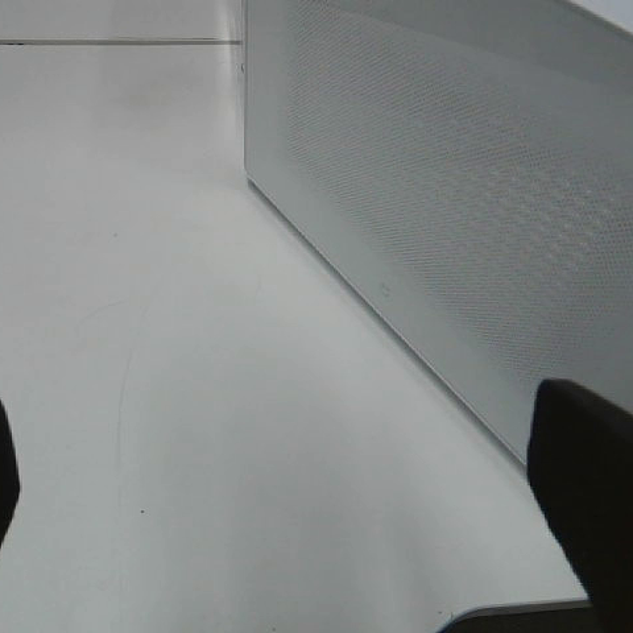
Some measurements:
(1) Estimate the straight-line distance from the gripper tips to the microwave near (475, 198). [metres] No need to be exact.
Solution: 0.24
